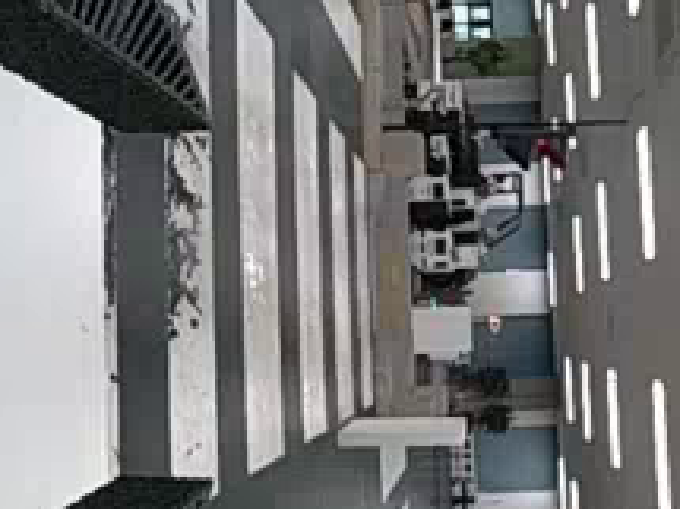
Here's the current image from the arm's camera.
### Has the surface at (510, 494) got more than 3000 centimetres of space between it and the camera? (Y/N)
N.

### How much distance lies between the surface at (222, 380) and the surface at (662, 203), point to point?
440 centimetres.

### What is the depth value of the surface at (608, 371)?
832 centimetres.

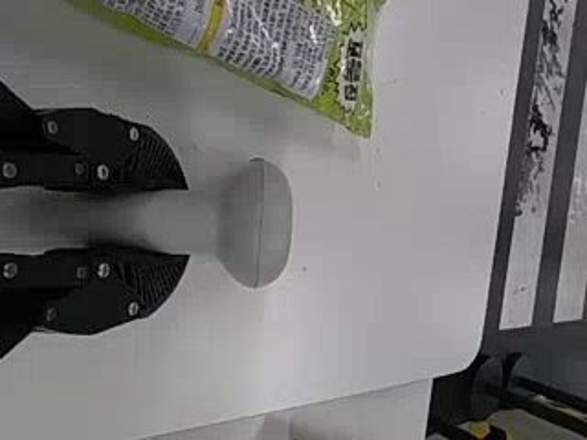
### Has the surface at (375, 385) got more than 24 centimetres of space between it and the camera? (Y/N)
Y.

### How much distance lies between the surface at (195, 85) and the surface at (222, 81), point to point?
2 centimetres.

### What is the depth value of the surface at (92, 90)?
20 centimetres.

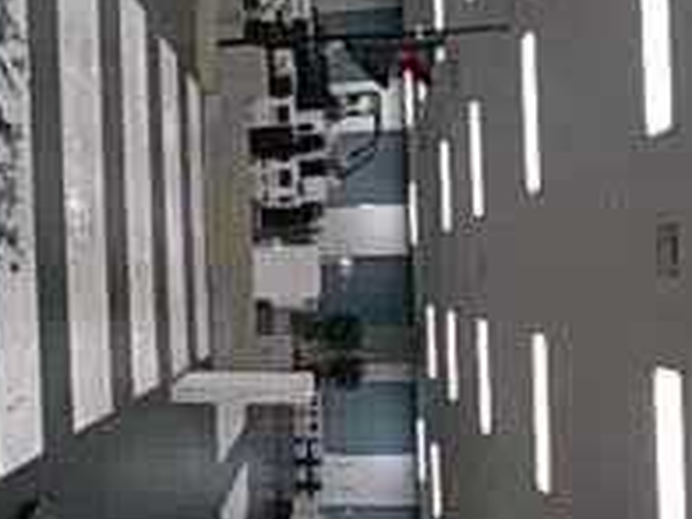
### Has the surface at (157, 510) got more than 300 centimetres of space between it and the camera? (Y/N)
Y.

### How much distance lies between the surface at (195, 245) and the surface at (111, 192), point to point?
219 centimetres.

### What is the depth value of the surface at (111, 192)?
363 centimetres.

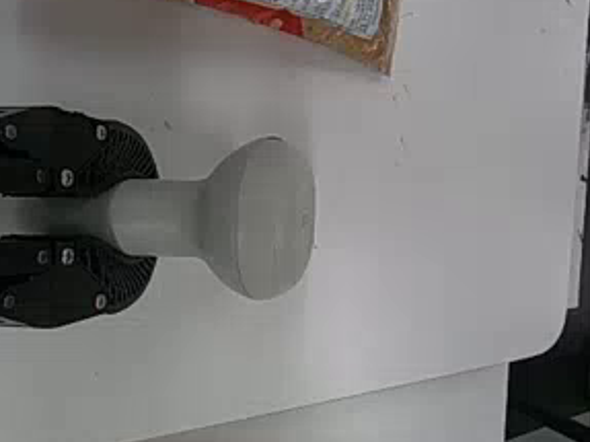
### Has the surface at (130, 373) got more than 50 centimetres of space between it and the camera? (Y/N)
N.

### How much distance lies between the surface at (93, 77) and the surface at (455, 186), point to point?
26 centimetres.

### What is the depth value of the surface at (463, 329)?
36 centimetres.

